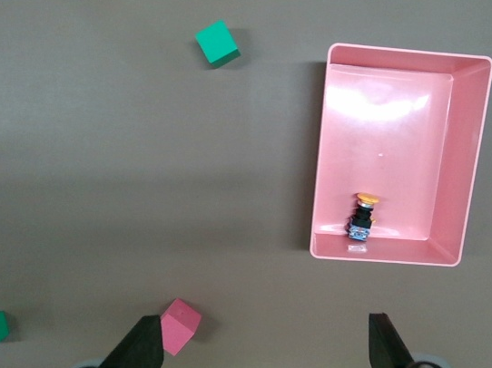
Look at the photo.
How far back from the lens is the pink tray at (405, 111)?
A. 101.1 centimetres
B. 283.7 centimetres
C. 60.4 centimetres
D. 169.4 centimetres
C
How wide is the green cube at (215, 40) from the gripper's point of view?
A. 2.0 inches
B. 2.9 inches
A
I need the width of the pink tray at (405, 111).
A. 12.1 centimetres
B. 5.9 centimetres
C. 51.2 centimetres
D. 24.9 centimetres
D
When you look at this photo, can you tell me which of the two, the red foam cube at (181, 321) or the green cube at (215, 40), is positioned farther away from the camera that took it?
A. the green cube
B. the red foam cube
B
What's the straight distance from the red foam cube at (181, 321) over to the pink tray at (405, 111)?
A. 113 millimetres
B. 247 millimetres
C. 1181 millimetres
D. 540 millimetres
D
